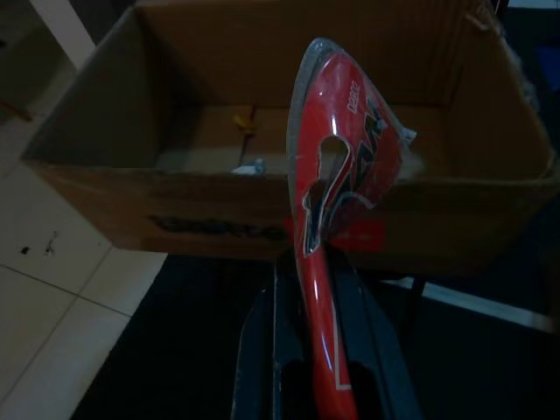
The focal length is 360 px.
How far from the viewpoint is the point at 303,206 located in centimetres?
8.4

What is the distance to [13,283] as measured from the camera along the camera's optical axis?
3.000ft

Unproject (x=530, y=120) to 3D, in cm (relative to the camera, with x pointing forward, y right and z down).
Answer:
(28.1, 20.0, -6.8)

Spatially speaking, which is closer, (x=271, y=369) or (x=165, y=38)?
(x=271, y=369)

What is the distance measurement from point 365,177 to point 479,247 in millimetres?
252

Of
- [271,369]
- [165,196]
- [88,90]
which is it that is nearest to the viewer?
[271,369]

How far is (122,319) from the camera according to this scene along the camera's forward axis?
0.818 m

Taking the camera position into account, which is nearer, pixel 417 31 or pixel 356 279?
pixel 356 279

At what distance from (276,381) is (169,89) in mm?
532

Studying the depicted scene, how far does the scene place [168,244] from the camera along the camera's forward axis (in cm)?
40.2

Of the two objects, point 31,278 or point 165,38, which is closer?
point 165,38

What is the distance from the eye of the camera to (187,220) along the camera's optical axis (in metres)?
0.341

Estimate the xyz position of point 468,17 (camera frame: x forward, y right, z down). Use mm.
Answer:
(396, 212, -211)

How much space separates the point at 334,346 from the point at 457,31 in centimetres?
45.9

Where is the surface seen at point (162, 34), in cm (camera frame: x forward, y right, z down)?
(46.6, -15.5, -22.5)

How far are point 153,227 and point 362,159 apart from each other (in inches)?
12.23

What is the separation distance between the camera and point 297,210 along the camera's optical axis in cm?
8.4

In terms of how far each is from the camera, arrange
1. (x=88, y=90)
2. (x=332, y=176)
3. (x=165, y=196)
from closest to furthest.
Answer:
1. (x=332, y=176)
2. (x=165, y=196)
3. (x=88, y=90)

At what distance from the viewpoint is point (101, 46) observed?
39.9 cm

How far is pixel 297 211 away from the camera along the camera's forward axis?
85 millimetres

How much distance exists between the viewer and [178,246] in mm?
403

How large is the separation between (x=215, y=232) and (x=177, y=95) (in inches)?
11.11

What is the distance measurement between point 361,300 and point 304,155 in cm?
3.9
